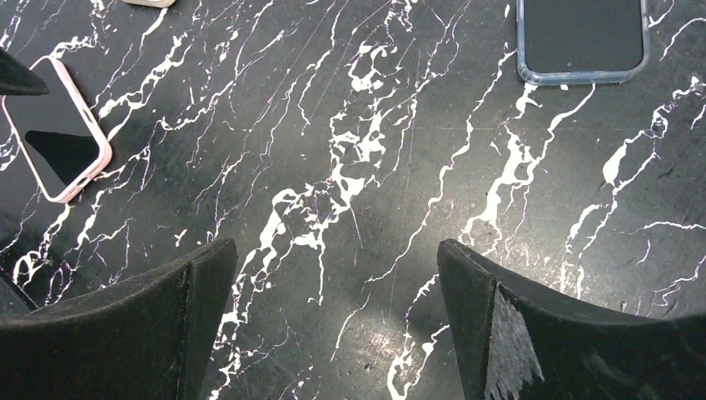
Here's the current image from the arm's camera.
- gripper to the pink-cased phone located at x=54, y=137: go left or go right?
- Left
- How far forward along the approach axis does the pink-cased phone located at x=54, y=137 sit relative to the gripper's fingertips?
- ~7.6 inches
